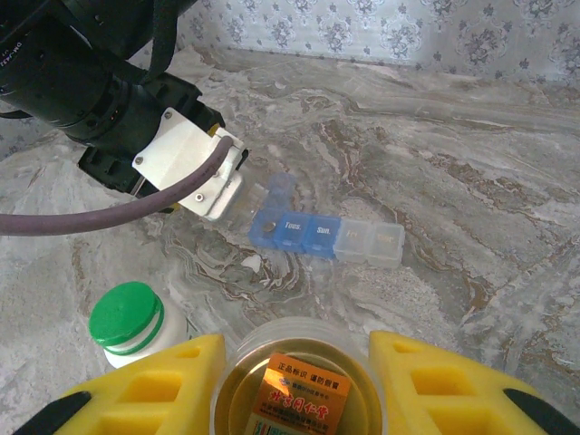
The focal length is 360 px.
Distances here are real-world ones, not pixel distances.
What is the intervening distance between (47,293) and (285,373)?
15.14 inches

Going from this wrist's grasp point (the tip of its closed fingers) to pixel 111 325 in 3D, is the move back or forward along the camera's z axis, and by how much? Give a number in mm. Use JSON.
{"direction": "forward", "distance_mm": 102}

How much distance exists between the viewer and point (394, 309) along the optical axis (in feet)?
0.941

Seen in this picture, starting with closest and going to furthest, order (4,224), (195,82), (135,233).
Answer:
(4,224) < (135,233) < (195,82)

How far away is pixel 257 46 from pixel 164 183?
56.6 cm

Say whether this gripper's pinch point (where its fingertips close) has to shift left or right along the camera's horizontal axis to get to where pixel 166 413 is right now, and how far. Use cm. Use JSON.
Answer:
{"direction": "left", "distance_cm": 2.2}

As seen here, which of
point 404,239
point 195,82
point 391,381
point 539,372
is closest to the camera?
point 391,381

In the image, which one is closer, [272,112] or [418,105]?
[418,105]

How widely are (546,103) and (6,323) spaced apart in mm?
651

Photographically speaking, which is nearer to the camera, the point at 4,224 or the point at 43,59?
the point at 4,224

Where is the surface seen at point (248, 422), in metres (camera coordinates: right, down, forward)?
(-0.010, 0.046, 0.079)

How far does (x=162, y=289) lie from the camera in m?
0.343

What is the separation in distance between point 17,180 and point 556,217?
0.692 meters

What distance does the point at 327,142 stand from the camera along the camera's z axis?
457 mm

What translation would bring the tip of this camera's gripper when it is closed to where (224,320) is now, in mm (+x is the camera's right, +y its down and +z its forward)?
(-59, 54, 215)

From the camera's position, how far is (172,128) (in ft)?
0.846

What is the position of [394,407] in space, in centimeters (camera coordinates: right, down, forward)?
(1.8, 3.4, 6.2)

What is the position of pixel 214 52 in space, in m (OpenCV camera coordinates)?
(-0.164, -0.353, 0.748)

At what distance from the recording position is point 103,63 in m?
0.208

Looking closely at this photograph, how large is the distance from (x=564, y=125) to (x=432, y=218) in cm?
21.2

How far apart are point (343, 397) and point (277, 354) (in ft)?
0.056

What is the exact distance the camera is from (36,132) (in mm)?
668

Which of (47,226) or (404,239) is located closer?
(47,226)

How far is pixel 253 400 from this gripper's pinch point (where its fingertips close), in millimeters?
17

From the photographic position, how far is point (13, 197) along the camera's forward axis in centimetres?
50.4

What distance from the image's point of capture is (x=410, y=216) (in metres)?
0.350

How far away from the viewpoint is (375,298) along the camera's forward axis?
29.7 centimetres
